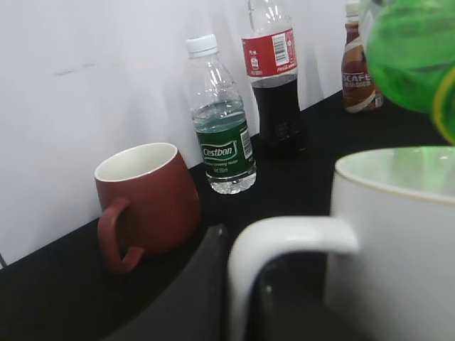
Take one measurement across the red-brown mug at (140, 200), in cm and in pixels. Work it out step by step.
Actual size ≈ 6.1 cm
Edge pixels: (121, 152), (162, 253)
Size in the image = √((162 − 121)² + (253 − 152)²) = 109 px
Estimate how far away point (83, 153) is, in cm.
22.0
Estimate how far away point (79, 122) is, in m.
0.216
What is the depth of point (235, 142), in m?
0.202
